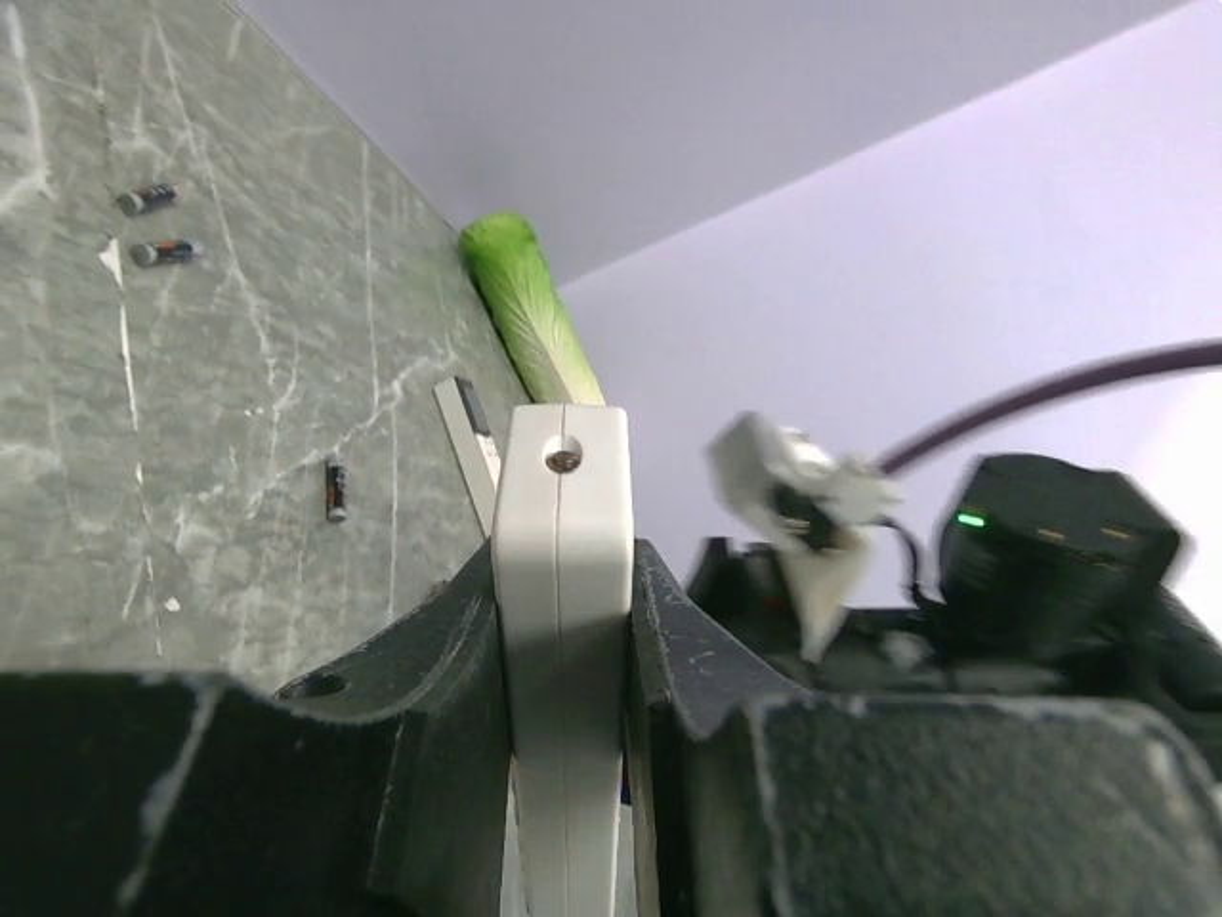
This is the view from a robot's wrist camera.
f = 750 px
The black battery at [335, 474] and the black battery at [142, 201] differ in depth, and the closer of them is the black battery at [142, 201].
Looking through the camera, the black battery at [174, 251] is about 36.7 cm away.
